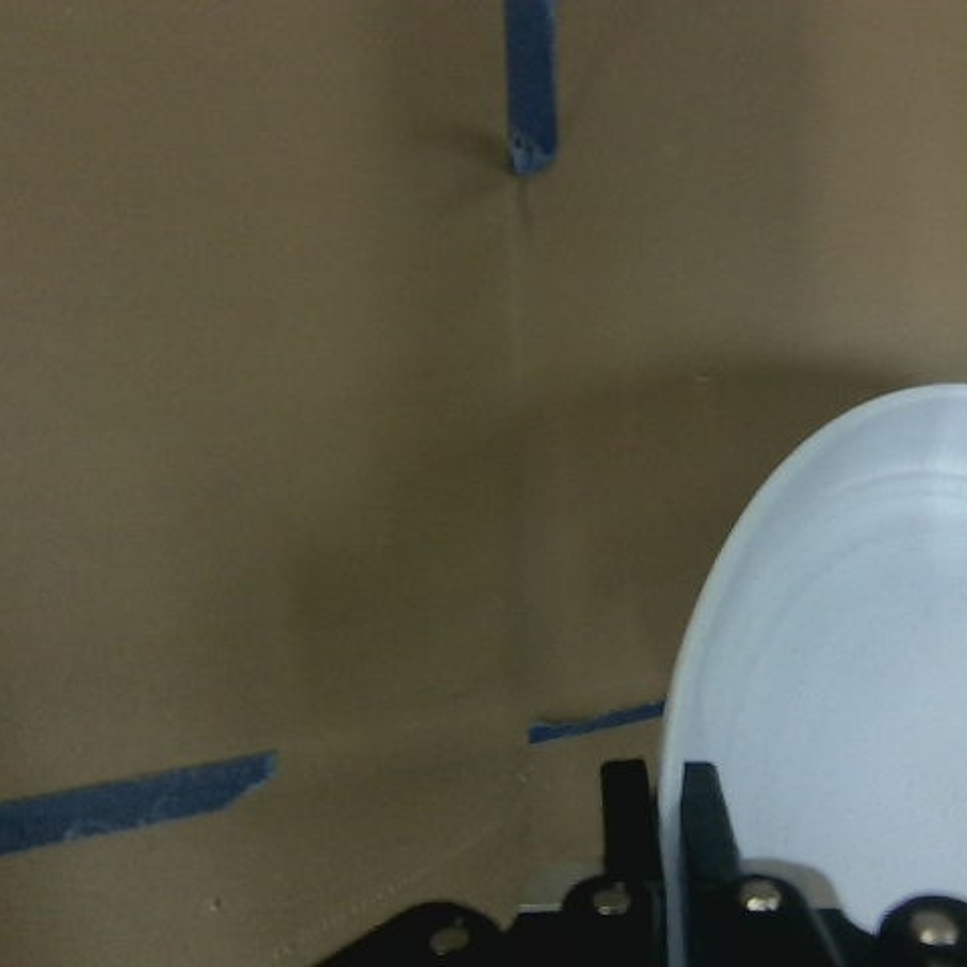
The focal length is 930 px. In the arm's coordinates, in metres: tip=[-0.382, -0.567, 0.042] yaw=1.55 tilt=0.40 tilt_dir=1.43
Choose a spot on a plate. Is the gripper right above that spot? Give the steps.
Plate: pixel (947, 683)
Where the gripper would land: (558, 722)
Gap right in the image ≈ 0.087 m
Gap up in the image ≈ 0.002 m
Image right, in the arm's axes = (cos(yaw), sin(yaw)) = (cos(1.55), sin(1.55)) = (0.021, 1.000)
Image up, in the arm's axes = (-sin(yaw), cos(yaw)) = (-1.000, 0.021)
Move = gap right × image right + gap up × image up = 0.087 × (0.021, 1.000) + 0.002 × (-1.000, 0.021) = (0.000, 0.087) m
New position = tip + move = (-0.382, -0.567) + (0.000, 0.087) = (-0.382, -0.480) m
Distance to move = √(0.000² + 0.087²) = 0.087 m
Lined up (within 0.02 m)? 0.087 ≥ 0.02, so no
